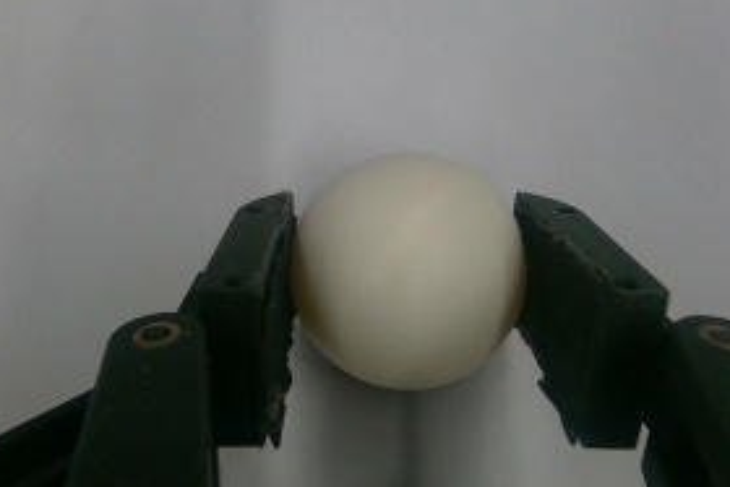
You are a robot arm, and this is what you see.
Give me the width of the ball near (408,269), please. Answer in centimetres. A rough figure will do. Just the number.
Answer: 3
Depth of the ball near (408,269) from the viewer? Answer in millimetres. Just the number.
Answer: 73
